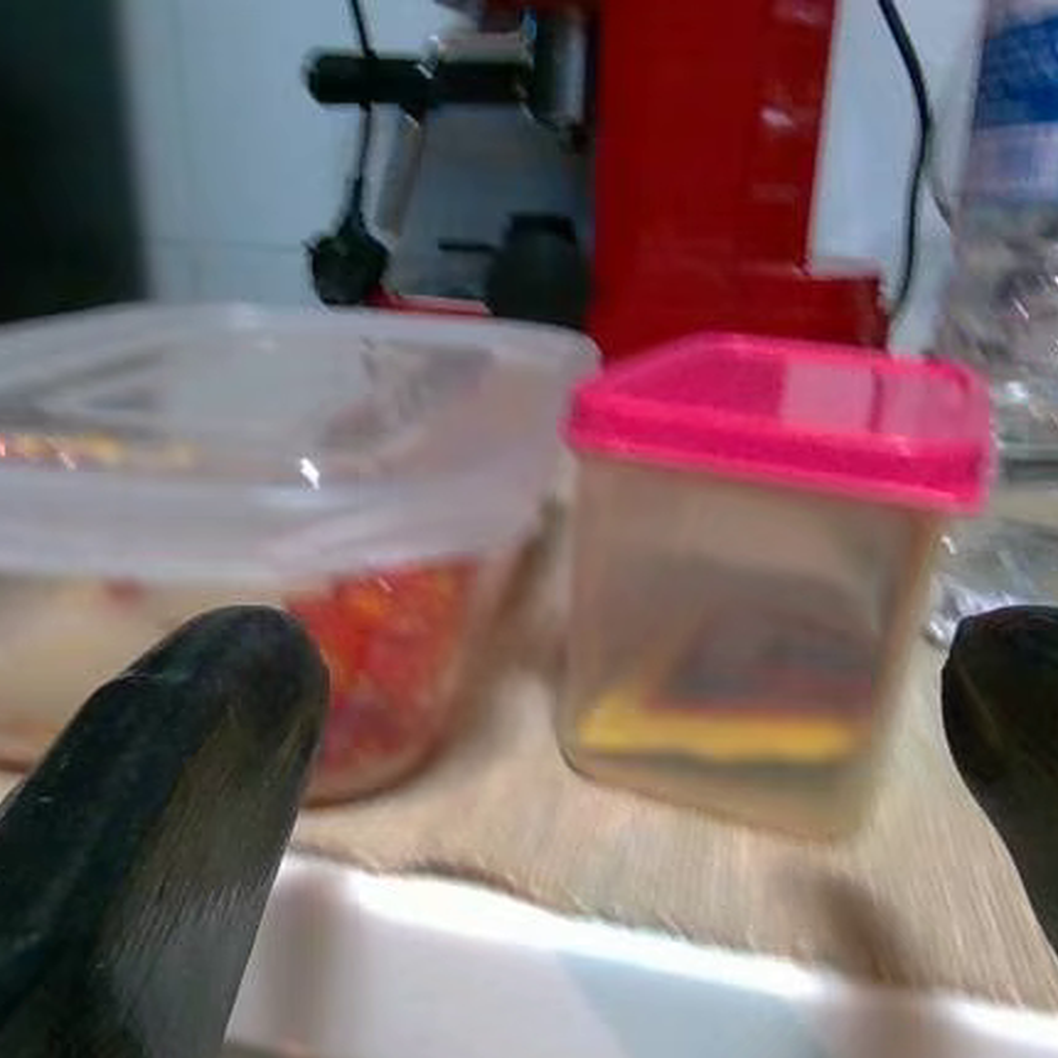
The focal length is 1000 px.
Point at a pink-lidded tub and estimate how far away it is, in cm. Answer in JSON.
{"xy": [776, 579], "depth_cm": 15.1}
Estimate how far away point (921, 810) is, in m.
0.171
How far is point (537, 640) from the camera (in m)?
0.229
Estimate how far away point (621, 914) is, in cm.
14.8
